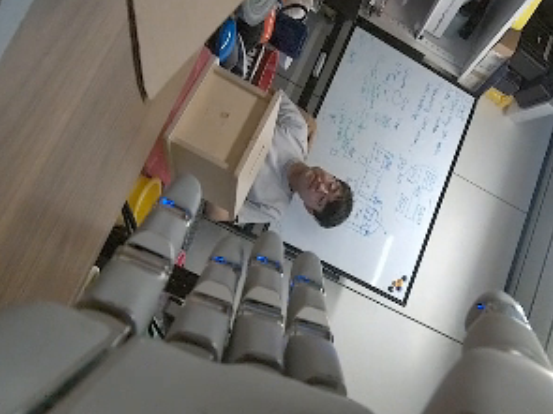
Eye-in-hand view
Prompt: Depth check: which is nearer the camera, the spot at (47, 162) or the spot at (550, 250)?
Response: The nearer one is the spot at (47, 162).

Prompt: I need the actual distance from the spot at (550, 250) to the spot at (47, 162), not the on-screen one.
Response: ~2.45 m

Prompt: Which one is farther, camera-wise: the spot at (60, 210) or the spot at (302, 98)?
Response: The spot at (302, 98) is the farther one.

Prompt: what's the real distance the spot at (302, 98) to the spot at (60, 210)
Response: Somewhere around 1.89 m.

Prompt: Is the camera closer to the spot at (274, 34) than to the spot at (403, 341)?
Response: yes

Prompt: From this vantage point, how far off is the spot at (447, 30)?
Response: Roughly 2.44 m from the viewpoint.

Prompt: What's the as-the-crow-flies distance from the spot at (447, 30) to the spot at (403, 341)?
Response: Somewhere around 1.69 m.

